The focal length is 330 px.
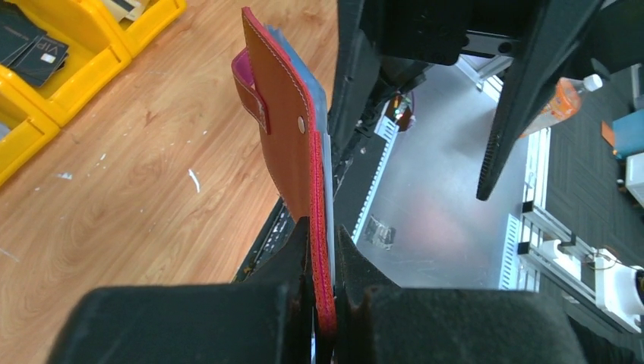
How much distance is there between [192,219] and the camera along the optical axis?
417mm

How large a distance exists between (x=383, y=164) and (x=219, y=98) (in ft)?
0.981

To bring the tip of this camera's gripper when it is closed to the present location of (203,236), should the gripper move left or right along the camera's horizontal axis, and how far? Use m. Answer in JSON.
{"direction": "left", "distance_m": 0.159}

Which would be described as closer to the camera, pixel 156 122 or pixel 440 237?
pixel 156 122

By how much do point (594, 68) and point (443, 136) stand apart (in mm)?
1671

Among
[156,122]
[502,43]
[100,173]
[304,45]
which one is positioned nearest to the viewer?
[502,43]

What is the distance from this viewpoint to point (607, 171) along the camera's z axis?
299.2 cm

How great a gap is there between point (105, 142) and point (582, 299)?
0.994 metres

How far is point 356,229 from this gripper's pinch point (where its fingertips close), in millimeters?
386

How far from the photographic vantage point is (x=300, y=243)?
0.110 meters

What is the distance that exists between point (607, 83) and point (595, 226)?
202.4 cm

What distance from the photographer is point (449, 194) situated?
65.8 centimetres

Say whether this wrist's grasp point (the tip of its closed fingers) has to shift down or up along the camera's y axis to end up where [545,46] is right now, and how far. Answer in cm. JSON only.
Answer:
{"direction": "up", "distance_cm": 6.4}

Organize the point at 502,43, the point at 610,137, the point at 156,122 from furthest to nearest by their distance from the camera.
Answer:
the point at 610,137 > the point at 156,122 > the point at 502,43

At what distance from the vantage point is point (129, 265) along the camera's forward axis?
1.218 feet

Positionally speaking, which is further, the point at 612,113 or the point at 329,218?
the point at 612,113

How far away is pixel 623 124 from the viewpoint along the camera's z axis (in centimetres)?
327.1

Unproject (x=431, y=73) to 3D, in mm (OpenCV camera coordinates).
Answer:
(236, -255, 742)

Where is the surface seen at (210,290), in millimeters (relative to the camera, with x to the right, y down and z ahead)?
(-12, 11, 34)

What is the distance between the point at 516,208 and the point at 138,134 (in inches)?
30.19

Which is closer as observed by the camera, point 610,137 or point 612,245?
point 612,245

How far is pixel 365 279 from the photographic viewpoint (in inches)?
3.24

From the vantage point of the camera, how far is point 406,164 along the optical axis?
62.3 cm

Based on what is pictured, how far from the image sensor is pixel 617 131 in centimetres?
329.4

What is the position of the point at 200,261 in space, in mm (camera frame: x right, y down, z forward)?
(-160, 95, 408)

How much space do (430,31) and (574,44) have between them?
0.066 m

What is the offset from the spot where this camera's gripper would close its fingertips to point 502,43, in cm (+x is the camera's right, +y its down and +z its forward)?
(8.5, -8.7, 0.8)
